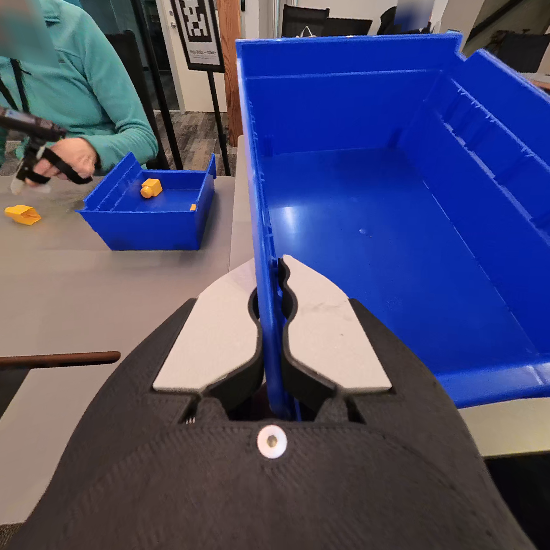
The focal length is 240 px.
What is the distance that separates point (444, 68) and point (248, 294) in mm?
305

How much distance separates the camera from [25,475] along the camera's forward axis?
0.840 ft

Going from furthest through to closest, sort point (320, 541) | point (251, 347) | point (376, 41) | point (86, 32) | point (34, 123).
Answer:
point (86, 32) → point (34, 123) → point (376, 41) → point (251, 347) → point (320, 541)

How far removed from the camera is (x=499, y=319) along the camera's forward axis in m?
0.189

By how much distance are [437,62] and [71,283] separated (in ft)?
2.011

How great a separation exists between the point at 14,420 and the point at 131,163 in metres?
0.563

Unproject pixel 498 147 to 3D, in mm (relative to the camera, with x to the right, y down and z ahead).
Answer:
(180, -103, 194)

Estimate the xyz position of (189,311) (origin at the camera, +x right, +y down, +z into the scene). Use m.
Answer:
(-0.032, 0.014, 0.087)

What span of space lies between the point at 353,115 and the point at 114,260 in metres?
0.494

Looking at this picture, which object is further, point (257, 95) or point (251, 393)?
point (257, 95)

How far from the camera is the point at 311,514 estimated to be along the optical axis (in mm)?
40

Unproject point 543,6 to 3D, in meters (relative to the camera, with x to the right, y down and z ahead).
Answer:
(4.695, -4.693, 4.234)

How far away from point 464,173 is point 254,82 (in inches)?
8.52

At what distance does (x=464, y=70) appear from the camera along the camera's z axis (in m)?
0.218

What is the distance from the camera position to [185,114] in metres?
3.478

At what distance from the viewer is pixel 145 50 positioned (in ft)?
4.209

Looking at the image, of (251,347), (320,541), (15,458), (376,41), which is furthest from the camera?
(15,458)

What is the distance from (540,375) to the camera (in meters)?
0.117

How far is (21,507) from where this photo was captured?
0.239 metres

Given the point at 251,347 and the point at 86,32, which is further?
the point at 86,32

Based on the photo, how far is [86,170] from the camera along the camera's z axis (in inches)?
22.86

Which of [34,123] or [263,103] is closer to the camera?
[263,103]

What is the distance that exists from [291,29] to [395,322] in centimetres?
317.6
